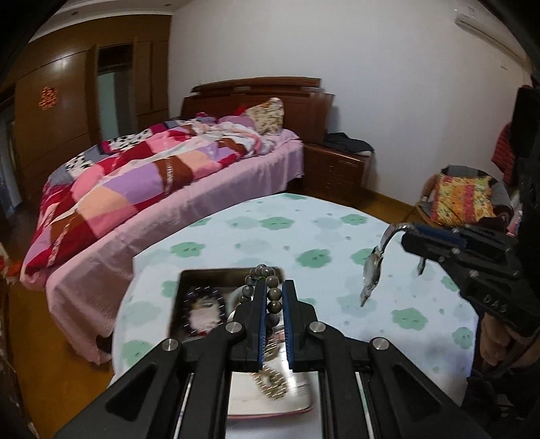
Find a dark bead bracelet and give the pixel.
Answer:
[272, 287]

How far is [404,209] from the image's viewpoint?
1.72m

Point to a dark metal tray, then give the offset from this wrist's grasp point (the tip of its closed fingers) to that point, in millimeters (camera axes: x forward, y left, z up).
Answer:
(189, 275), offset (147, 119, -27)

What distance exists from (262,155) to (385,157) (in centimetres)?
113.3

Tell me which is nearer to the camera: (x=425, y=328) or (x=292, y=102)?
(x=425, y=328)

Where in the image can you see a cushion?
[462,199]

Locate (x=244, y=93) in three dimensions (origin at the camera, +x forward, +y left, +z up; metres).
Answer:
(1.818, 0.293, 1.471)

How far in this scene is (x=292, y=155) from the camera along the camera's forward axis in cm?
151.5

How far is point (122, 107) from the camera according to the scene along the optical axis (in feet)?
7.43

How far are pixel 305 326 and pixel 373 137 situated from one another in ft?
6.39

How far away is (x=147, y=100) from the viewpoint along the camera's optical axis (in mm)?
2285

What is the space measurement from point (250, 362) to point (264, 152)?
1.41m

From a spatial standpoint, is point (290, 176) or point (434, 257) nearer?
point (434, 257)

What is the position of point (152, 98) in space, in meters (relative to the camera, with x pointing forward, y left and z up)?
(2.345, 1.879, 2.100)

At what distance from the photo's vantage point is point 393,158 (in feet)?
5.12

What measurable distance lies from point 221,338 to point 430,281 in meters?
0.40

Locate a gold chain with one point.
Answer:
[272, 385]

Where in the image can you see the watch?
(373, 267)

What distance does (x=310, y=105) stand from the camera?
1.51m

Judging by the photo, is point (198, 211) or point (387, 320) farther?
point (198, 211)

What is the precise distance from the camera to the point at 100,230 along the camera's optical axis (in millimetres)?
572

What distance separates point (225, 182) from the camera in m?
1.04
